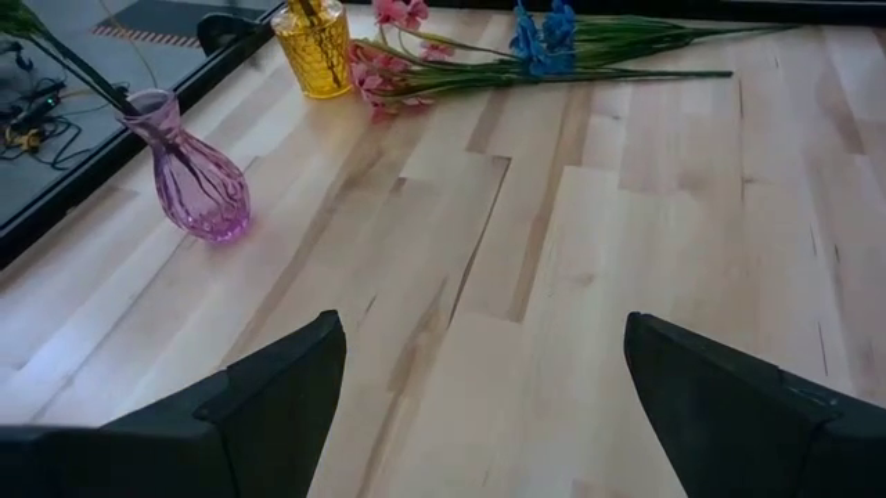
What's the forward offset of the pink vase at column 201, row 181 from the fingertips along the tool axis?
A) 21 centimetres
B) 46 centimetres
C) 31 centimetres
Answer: A
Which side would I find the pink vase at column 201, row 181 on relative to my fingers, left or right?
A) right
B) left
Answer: B
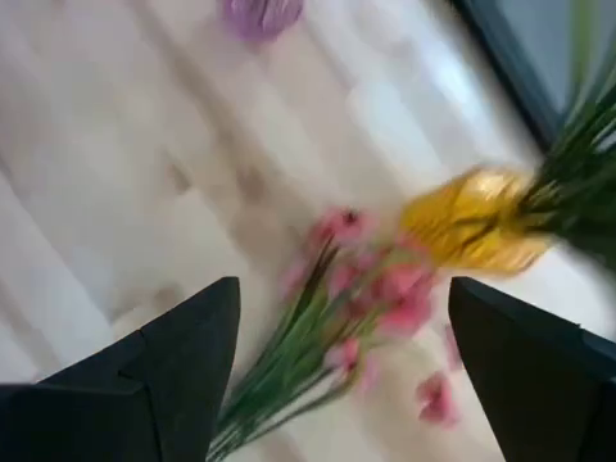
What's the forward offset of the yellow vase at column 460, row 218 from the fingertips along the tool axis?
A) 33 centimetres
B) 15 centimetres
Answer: B
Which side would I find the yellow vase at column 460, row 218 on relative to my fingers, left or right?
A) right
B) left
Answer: A
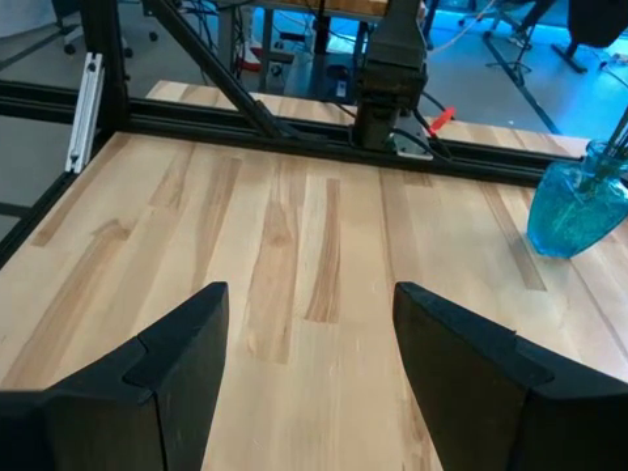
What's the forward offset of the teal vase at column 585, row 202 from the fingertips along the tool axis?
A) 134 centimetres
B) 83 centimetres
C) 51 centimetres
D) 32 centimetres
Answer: D
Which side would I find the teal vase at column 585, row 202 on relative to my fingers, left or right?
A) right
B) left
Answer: A
